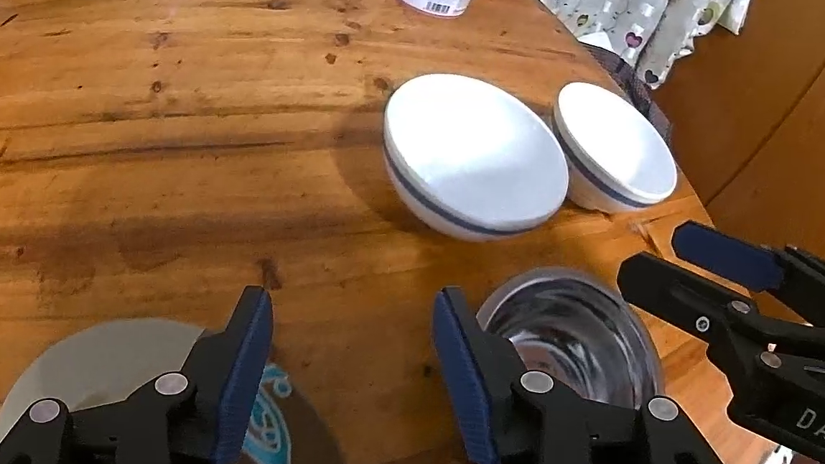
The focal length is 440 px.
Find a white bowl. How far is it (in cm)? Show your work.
Location: (481, 162)
Edges: (387, 103), (556, 211)
Span in the image = √((556 - 387)² + (211 - 103)²) = 201 px
True span ≈ 10.7 cm
Distance from the camera = focal length · true span / span in the image = 440 · 10.7 / 201 = 23.4 cm
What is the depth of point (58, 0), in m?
0.345
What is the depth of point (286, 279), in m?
0.226
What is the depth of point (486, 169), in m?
0.250
